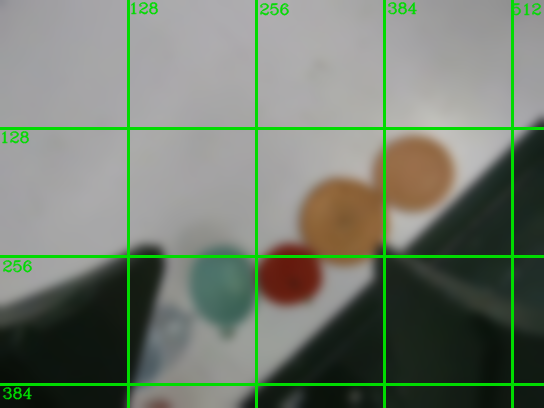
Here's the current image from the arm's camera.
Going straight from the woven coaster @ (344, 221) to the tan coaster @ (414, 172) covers 10.0 centimeters.
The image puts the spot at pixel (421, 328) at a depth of 10.2 centimeters.
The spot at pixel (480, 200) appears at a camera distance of 43.2 centimeters.
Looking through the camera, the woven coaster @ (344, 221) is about 45.7 centimeters away.
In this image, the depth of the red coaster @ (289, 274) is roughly 47.5 centimeters.
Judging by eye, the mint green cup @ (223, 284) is 48.6 centimeters from the camera.
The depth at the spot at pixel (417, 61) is 44.5 centimeters.
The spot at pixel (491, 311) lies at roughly 8.0 centimeters from the camera.
